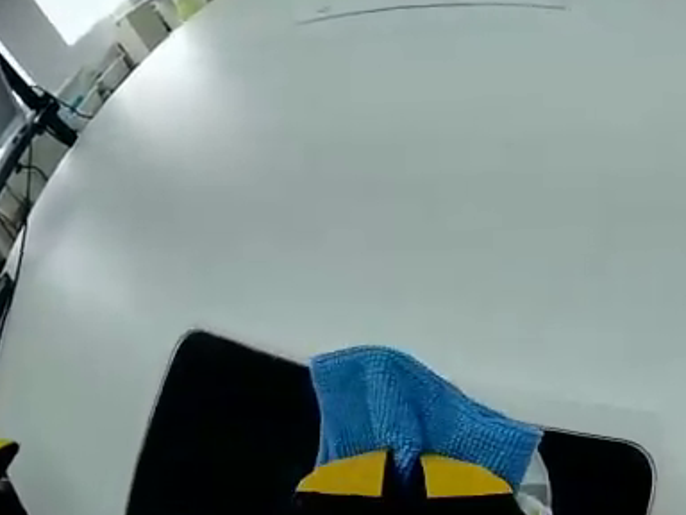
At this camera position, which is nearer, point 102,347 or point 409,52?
point 102,347

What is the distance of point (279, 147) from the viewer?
0.254 meters

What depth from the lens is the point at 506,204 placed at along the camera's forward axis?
169mm

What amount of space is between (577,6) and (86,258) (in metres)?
0.524

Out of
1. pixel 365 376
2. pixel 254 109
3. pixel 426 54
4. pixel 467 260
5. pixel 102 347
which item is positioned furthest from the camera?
pixel 254 109

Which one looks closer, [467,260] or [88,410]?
[467,260]

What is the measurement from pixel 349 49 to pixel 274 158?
0.141 metres

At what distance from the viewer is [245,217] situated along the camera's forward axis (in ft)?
0.752

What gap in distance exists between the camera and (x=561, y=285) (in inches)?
5.49

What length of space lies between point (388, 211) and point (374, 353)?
0.295 feet

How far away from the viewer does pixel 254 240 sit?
8.48 inches

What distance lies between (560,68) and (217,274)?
266 mm

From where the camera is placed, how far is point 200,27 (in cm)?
57.3

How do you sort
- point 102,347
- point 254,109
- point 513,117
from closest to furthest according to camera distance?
point 513,117
point 102,347
point 254,109

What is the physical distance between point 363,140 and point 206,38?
0.463 metres

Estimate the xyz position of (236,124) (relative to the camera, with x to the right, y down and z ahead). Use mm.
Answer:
(-91, -113, 296)

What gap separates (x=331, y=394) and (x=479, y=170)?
13.5 centimetres

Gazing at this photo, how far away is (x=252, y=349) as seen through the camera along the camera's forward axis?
0.565 ft

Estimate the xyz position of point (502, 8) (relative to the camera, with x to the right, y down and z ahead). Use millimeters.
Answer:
(143, -244, 279)

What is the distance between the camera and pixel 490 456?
96mm

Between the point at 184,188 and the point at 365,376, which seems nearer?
the point at 365,376

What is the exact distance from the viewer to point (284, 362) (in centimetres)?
16.3

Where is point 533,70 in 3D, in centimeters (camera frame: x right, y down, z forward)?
(12.8, -13.4, 21.6)
